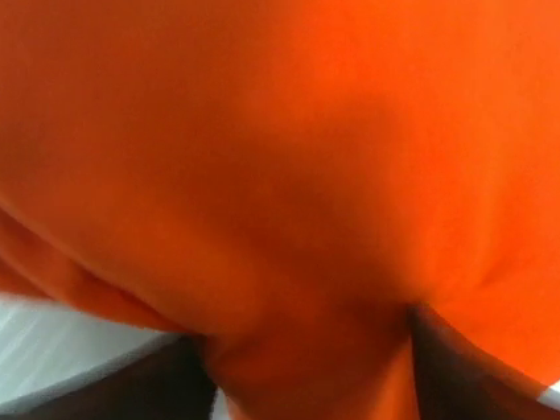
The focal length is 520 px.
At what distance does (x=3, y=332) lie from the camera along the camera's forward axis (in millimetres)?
127

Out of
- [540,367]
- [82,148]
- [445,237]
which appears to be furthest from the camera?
[540,367]

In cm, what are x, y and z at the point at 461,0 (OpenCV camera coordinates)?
(4.2, -4.8, 11.8)

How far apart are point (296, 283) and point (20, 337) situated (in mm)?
68

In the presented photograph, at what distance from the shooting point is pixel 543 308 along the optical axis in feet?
0.496

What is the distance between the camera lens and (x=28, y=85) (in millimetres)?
101

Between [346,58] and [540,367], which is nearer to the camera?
[346,58]

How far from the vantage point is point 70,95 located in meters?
0.103

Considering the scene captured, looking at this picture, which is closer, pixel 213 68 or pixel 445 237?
pixel 213 68

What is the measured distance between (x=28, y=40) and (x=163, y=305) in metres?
0.056

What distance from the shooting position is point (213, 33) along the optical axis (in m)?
0.104

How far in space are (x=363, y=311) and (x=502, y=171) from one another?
0.176 feet

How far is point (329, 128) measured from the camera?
11.3cm

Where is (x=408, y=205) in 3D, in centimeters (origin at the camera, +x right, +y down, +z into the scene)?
(3.1, -0.1, 12.2)

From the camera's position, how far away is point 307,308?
124 mm

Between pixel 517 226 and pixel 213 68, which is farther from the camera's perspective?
pixel 517 226

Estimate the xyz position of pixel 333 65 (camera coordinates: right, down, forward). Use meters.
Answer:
(0.011, -0.030, 0.111)

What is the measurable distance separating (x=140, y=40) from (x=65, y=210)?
0.035 metres

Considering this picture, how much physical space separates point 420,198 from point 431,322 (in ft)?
0.100

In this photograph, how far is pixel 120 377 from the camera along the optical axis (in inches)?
3.60

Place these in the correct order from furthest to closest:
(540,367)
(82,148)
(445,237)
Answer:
(540,367) → (445,237) → (82,148)

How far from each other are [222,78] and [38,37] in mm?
33

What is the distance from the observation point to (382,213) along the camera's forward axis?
12.0cm
